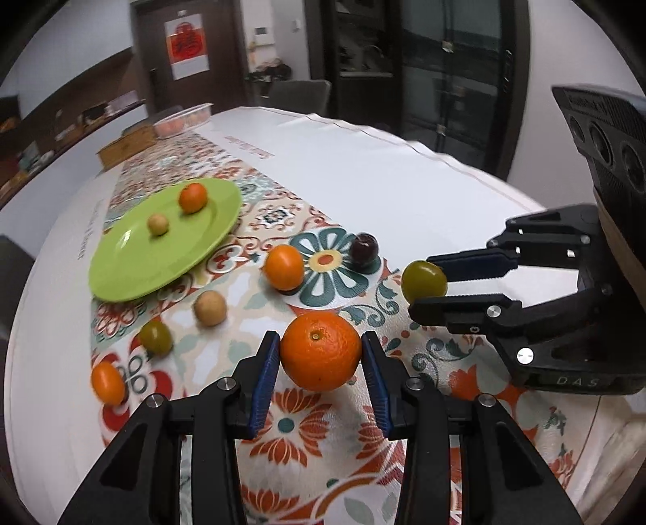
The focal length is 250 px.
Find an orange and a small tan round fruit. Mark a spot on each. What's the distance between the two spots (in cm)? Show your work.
Orange: pixel (319, 345), depth: about 10.8 cm
Small tan round fruit: pixel (209, 309), depth: about 16.3 cm
Offset across the image: about 7.9 cm
Depth offset = 16.3 - 10.8 = 5.5 cm
Straight-line distance = sqrt(offset across the image^2 + depth offset^2) = sqrt(7.9^2 + 5.5^2) = 9.6 cm
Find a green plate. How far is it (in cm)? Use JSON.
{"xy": [133, 263], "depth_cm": 23.0}
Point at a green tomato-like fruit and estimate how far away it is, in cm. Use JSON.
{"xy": [422, 279], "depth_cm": 12.9}
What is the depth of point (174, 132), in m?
0.739
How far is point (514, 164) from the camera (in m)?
0.756
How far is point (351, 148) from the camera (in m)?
0.407
